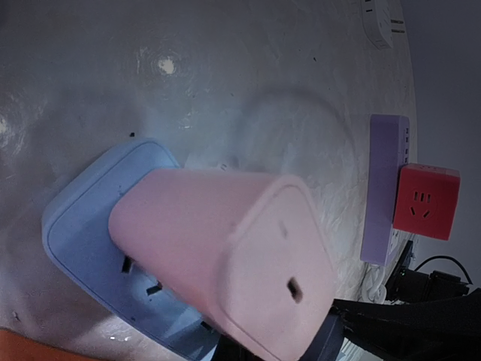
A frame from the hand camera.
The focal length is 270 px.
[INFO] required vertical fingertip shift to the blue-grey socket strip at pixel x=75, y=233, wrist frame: up 50 mm
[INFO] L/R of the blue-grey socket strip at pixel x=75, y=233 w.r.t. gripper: left
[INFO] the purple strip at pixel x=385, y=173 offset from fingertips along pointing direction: 147 mm
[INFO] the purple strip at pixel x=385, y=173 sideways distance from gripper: right 138 mm
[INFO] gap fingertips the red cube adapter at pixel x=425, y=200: 195 mm
